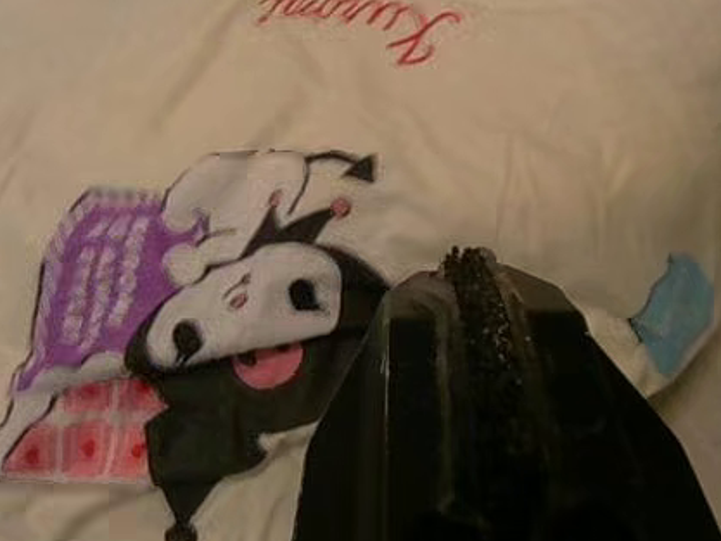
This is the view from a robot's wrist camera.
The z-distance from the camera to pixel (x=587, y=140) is 0.395 metres.
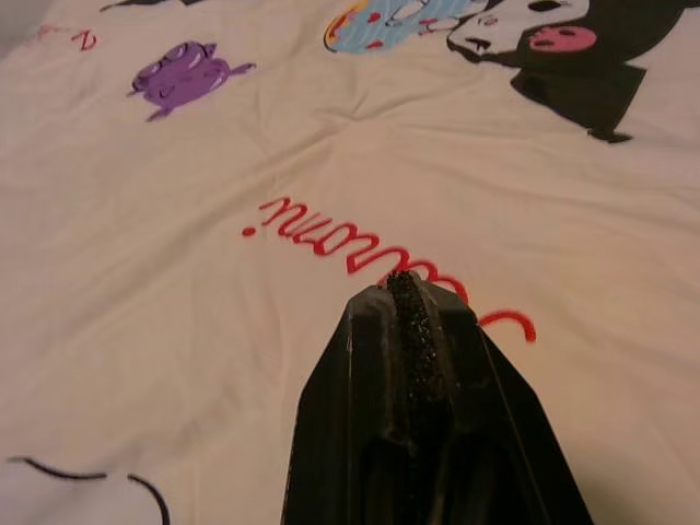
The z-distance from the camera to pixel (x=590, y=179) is 0.195 metres.
